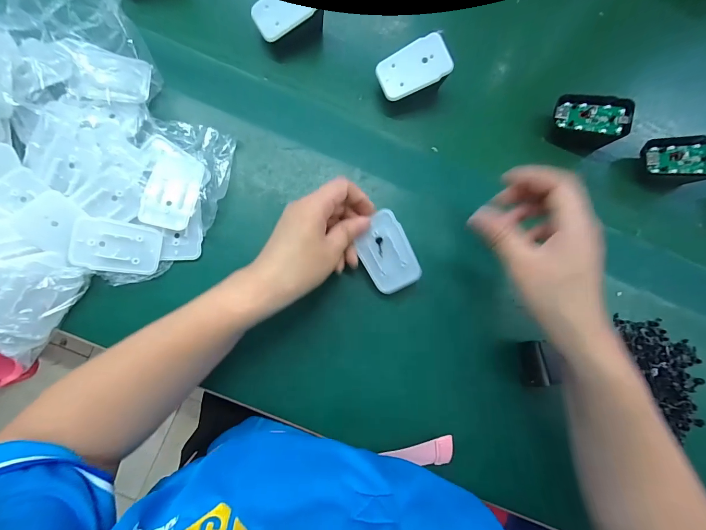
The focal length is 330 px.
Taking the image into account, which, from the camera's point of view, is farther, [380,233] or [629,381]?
[380,233]

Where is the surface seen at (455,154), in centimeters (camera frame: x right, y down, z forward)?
(10.9, -11.7, 34.9)

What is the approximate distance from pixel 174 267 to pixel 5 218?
13.5cm

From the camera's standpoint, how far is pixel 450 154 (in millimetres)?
350

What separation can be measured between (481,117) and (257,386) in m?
0.37

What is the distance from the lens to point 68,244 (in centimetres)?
28.7

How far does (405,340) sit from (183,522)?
228 mm

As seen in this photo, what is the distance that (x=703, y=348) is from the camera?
37.0 cm

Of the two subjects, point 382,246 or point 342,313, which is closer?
point 382,246

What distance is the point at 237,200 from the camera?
318 millimetres

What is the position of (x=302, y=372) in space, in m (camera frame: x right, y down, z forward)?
(-0.049, 0.103, 0.319)

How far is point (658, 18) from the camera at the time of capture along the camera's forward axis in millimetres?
465

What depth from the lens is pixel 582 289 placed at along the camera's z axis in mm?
225

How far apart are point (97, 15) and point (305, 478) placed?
1.339 feet

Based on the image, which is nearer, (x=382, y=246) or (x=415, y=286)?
(x=382, y=246)

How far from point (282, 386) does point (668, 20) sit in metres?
0.69

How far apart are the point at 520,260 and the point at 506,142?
0.18 m

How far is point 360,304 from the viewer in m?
0.34

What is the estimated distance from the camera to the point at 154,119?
31.5 cm

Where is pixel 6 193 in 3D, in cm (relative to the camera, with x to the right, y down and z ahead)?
(-29.7, -6.1, 28.4)

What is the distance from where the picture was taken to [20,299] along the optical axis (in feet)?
0.89
